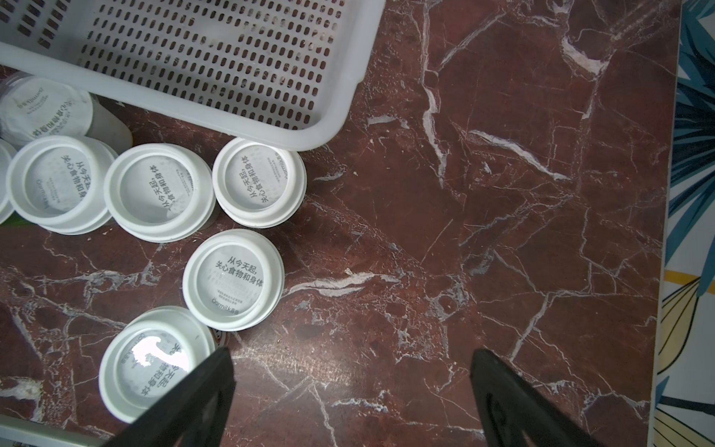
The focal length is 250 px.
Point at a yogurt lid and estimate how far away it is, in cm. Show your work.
Location: (234, 272)
Opposite edges: (188, 261), (279, 298)
Span in pixels = sqrt((279 - 188)**2 + (298 - 261)**2) = 98 px
True span ~ 6.9 cm
Depth = focal length * true span / span in pixels = 250 * 6.9 / 98 = 17.6 cm
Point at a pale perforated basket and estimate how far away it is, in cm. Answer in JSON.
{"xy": [254, 69], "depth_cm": 28.0}
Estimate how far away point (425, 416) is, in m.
0.257
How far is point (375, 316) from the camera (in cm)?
26.5
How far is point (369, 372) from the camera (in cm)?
25.9
